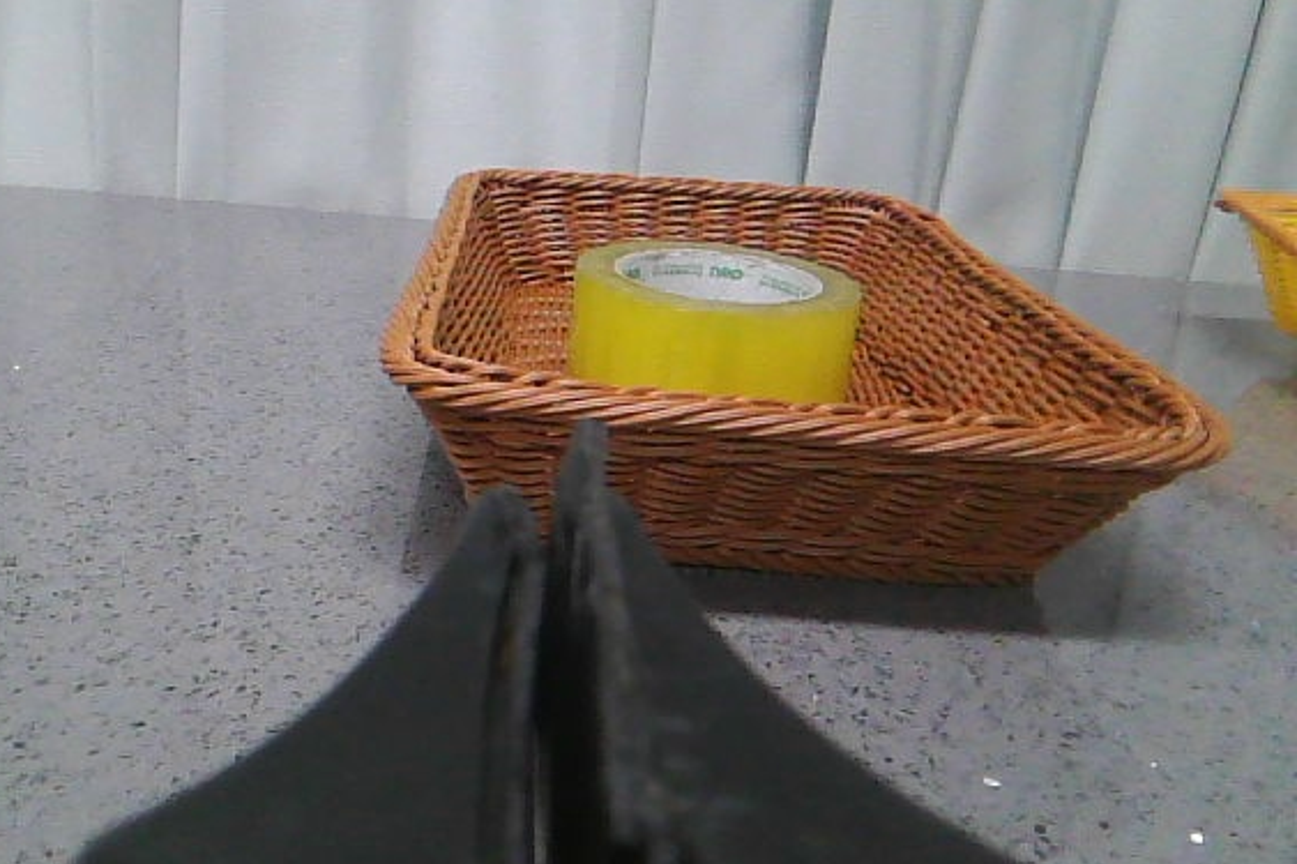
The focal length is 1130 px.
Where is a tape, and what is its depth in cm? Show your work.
Pixel: (706, 319)
Edges: (574, 306), (852, 331)
Apparent size = sqrt((852 - 574)**2 + (331 - 306)**2) = 279 px
Real size ~ 10.3 cm
Depth = focal length * real size / apparent size = 1130 * 10.3 / 279 = 41.7 cm
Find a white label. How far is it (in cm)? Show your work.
Pixel: (689, 273)
Edges: (615, 267), (824, 285)
Apparent size = sqrt((824 - 615)**2 + (285 - 267)**2) = 210 px
Real size ~ 8.3 cm
Depth = focal length * real size / apparent size = 1130 * 8.3 / 210 = 44.7 cm
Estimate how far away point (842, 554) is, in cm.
33.9
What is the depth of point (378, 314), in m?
0.576
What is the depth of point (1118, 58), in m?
0.767
